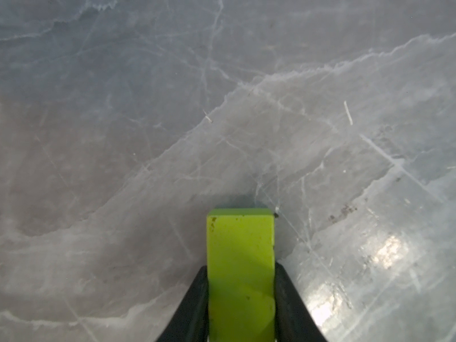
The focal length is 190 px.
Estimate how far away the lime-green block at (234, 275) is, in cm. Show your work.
Actual size ~ 2.9 cm
Edges: (208, 276), (274, 275)
Size in pixels = sqrt((274 - 208)**2 + (276 - 275)**2) = 66 px
Distance from the camera = focal length * actual size / size in pixels = 190 * 2.9 / 66 = 8.3 cm
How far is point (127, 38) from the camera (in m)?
0.107
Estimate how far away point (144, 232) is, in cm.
10.4
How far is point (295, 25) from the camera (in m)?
0.101
